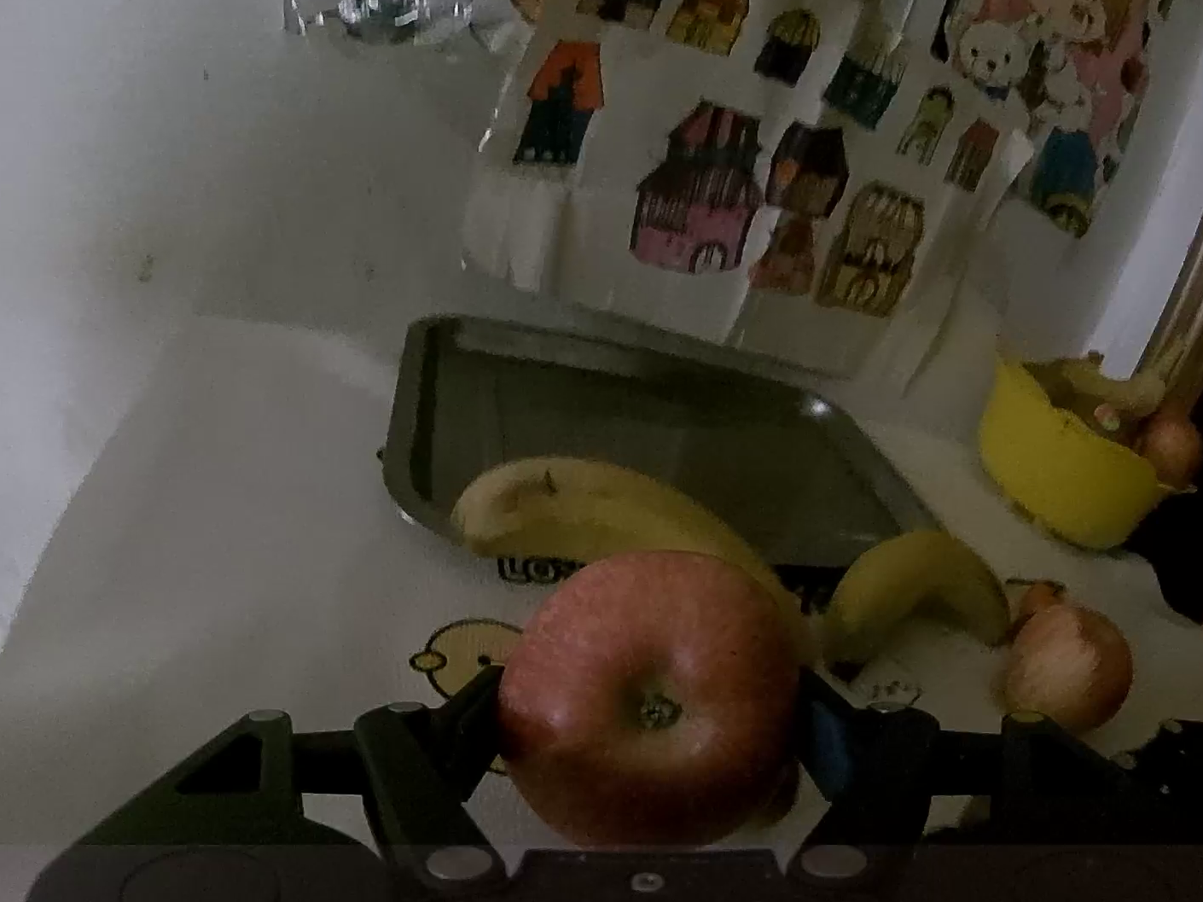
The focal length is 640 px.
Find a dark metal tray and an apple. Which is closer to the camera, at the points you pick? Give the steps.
Dark metal tray: at (766, 455), depth ~ 38.9 cm
Apple: at (647, 693), depth ~ 12.6 cm
Comparison: 12.6 < 38.9
Answer: apple
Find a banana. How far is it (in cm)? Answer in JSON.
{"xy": [918, 570], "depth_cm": 26.2}
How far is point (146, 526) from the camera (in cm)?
18.5
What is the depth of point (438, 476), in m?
0.262
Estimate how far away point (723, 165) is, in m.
0.351
